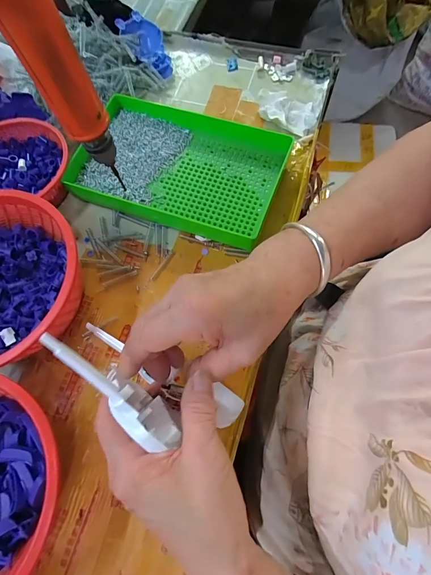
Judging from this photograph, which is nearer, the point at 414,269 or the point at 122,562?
the point at 414,269

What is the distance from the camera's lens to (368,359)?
0.228m

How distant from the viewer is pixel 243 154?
40.9 centimetres

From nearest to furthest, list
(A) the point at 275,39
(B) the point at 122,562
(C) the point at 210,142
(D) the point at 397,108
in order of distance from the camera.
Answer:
1. (B) the point at 122,562
2. (C) the point at 210,142
3. (D) the point at 397,108
4. (A) the point at 275,39

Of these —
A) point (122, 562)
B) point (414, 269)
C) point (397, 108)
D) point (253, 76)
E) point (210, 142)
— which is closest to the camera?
point (414, 269)

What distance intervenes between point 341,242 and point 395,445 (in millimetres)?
144

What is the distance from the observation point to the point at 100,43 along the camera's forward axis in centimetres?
42.6

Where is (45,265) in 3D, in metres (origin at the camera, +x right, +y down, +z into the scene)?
(-0.184, -0.024, 0.351)

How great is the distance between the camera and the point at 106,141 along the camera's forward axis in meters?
0.259

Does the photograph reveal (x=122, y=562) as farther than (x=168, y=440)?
Yes

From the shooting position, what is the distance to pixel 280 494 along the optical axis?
0.292 metres

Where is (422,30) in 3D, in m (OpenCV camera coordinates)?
(0.751, -0.931, 1.177)

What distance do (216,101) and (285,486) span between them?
1.564 feet

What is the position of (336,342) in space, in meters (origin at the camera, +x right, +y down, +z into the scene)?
(0.096, 0.043, 0.258)

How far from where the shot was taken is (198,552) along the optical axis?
0.180m

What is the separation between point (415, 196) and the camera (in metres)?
0.278

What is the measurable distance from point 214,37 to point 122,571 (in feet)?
2.131

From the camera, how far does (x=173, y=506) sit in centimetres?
18.4

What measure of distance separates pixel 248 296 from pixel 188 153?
27.0cm

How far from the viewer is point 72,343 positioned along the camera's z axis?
346 millimetres

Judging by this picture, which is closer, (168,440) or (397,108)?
(168,440)

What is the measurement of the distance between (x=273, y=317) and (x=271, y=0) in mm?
2092

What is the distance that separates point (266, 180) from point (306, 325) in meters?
0.181
